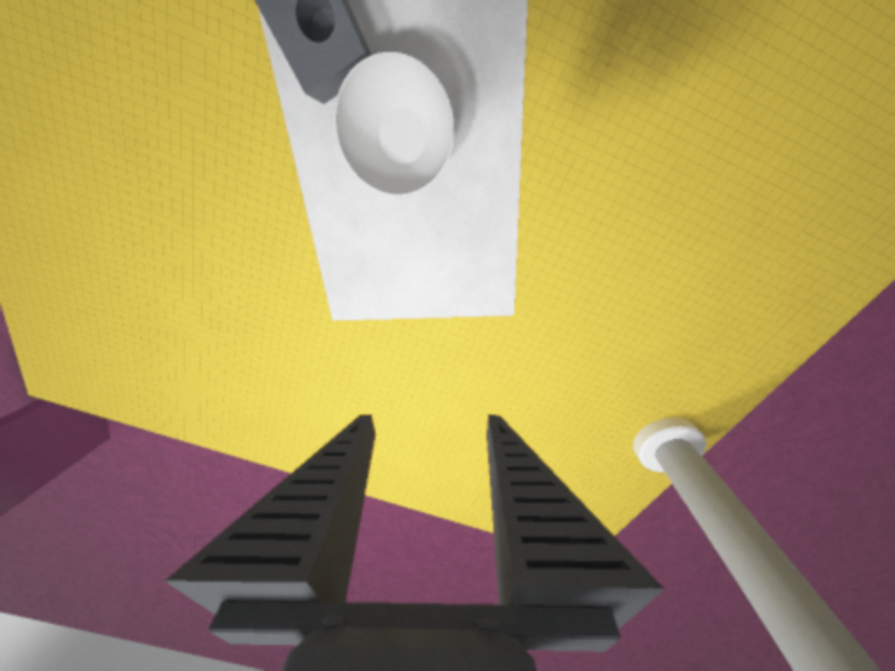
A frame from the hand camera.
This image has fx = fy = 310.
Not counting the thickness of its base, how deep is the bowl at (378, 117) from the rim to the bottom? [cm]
4.0 cm
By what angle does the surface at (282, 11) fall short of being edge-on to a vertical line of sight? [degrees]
90 deg
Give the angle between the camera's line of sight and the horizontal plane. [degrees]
63 deg
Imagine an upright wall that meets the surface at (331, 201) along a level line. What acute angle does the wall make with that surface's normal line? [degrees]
0 deg
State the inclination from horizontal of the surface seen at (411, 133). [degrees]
0 deg
